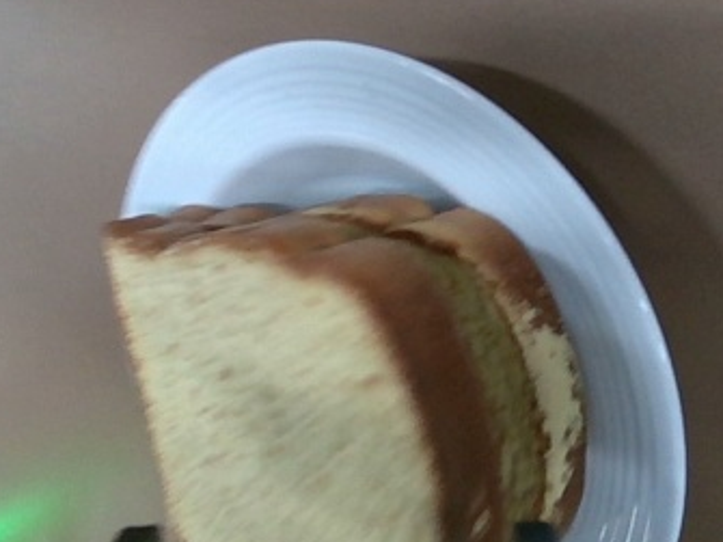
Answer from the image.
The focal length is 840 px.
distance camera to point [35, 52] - 37 cm.
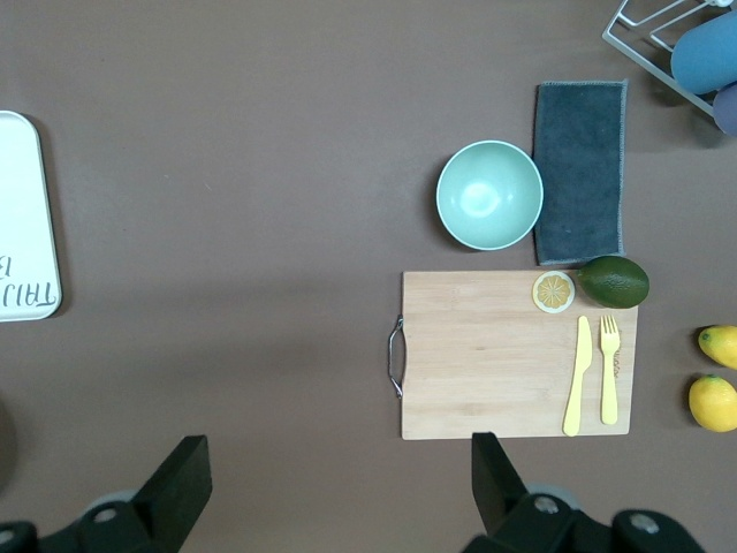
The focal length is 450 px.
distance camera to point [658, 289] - 62 cm.
